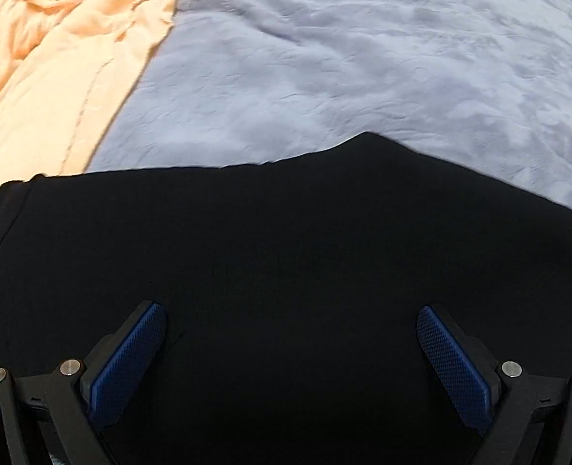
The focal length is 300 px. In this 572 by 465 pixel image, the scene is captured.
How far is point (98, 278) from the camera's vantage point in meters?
0.117

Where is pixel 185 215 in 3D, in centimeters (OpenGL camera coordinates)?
(-4.4, 0.7, -12.6)

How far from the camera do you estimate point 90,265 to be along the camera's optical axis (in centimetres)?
11.9

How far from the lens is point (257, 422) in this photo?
89mm

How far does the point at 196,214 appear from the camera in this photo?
0.413 feet

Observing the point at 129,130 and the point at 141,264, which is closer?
the point at 141,264

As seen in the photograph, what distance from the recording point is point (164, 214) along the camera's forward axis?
0.127 meters

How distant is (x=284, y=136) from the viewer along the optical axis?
173 mm

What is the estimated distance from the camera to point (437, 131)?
15.8 centimetres

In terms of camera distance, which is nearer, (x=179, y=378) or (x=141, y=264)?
(x=179, y=378)

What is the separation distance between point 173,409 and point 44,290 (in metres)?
0.090

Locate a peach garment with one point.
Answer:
(27, 103)

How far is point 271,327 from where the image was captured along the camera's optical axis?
10.6 cm

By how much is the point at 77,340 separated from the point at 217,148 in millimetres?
134

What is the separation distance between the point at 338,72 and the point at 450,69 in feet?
0.297

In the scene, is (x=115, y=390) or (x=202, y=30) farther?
(x=202, y=30)

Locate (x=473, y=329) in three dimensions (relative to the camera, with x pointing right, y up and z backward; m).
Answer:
(0.072, -0.038, -0.096)

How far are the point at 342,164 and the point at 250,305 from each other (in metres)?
0.073
